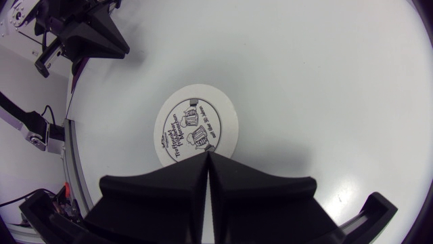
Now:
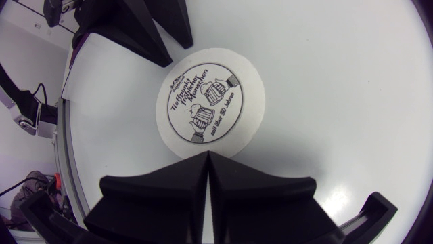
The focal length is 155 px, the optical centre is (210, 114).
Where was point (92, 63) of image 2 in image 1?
[93, 89]
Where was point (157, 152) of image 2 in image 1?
[146, 151]
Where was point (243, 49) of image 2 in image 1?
[199, 66]
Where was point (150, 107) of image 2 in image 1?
[140, 118]
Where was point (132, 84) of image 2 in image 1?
[126, 103]
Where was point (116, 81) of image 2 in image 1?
[114, 102]
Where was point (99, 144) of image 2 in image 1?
[103, 154]
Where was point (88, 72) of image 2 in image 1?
[90, 97]
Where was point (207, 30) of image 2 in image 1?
[176, 55]
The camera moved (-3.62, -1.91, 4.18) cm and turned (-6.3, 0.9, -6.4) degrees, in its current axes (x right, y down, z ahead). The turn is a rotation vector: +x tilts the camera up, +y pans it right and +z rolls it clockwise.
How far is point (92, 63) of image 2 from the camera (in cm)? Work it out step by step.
In image 1: (93, 89)
Lens distortion: too large to triangulate
Depth ≈ 26.3 cm
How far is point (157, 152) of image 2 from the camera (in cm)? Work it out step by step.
In image 1: (146, 151)
Lens distortion: too large to triangulate
Depth ≈ 13.6 cm
